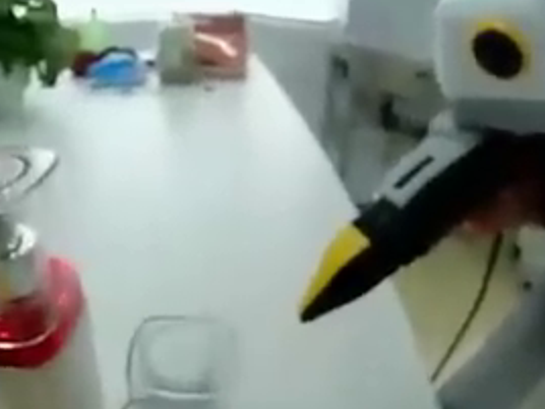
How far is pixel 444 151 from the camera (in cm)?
20.6

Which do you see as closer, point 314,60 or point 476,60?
point 476,60

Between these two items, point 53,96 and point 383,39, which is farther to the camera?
point 383,39

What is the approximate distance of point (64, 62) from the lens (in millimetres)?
795

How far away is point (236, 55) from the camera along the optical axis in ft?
4.147

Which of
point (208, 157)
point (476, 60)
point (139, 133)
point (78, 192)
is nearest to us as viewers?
point (476, 60)

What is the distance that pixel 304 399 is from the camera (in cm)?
24.1

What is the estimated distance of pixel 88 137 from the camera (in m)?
0.634

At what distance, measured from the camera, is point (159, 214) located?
0.422m

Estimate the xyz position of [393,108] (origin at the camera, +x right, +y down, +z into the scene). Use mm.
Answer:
(641, -503, 2153)

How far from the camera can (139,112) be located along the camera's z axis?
77.6cm

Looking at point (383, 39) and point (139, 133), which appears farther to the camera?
point (383, 39)

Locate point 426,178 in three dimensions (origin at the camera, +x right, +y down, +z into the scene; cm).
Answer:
(7.5, -1.5, 20.2)

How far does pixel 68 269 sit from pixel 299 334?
0.204 meters

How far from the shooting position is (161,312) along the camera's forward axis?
0.293 metres

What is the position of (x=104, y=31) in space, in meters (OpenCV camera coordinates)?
(-0.586, -0.692, 1.491)

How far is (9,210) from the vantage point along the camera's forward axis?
9.1cm

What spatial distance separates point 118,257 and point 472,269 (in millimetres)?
2141

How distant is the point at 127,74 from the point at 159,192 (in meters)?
0.676

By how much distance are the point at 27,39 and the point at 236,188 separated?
520mm

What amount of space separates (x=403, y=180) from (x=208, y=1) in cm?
220.1

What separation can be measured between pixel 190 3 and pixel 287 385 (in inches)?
87.51

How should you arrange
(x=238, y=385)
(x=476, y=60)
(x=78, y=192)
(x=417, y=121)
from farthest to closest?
(x=417, y=121) → (x=78, y=192) → (x=238, y=385) → (x=476, y=60)
